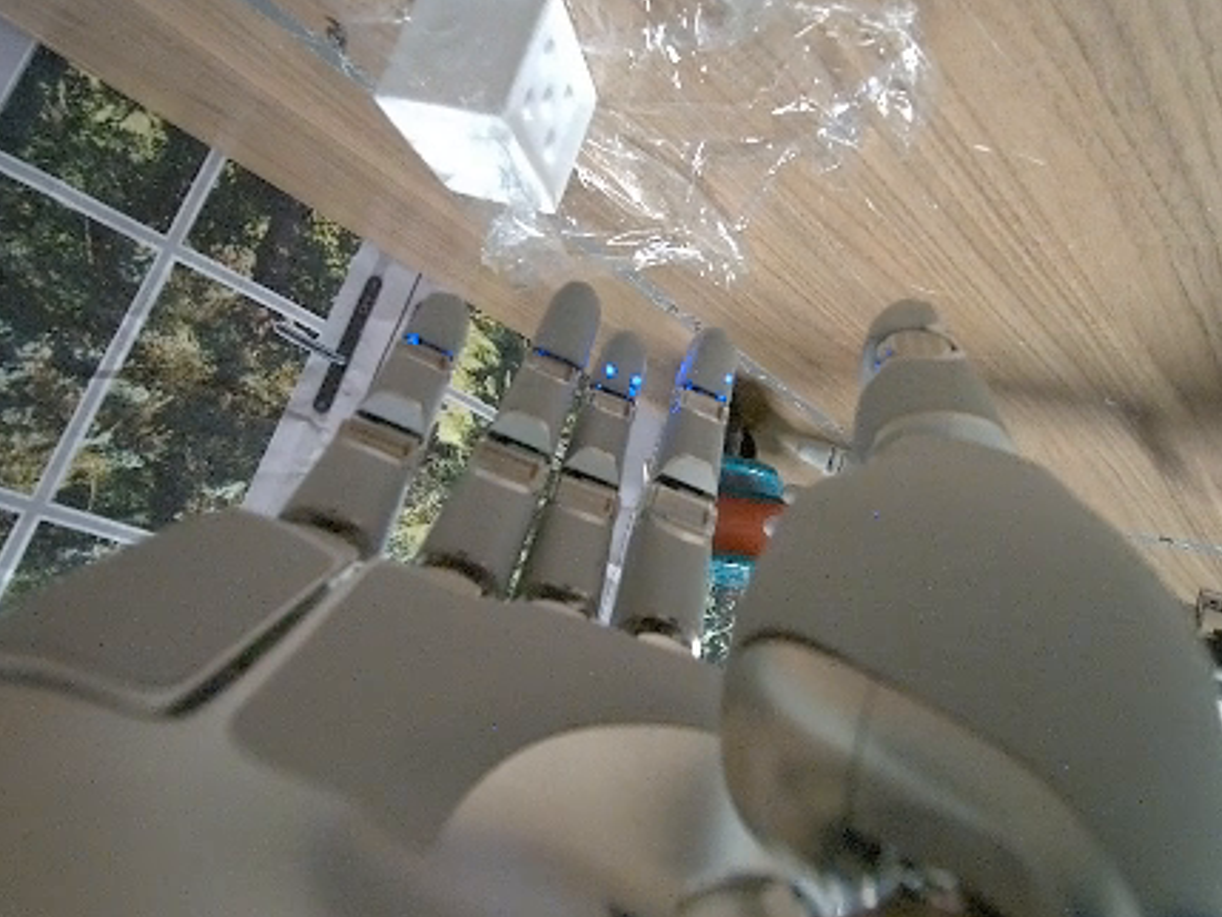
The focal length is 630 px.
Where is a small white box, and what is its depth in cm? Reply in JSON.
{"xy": [485, 92], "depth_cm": 21.4}
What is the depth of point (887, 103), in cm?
21.6
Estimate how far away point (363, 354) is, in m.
0.572
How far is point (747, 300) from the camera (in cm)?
39.3
